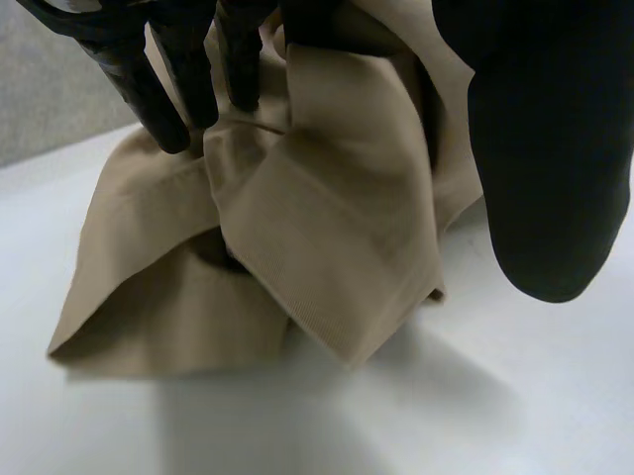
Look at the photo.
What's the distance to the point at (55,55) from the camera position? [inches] About 20.2 inches.
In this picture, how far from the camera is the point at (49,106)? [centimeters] The depth is 53.0 centimeters.
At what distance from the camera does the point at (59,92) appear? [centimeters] Roughly 53.1 centimeters from the viewpoint.
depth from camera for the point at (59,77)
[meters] That's 0.525 meters.
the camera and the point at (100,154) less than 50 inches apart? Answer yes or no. yes
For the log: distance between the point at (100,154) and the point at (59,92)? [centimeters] About 10.2 centimeters.
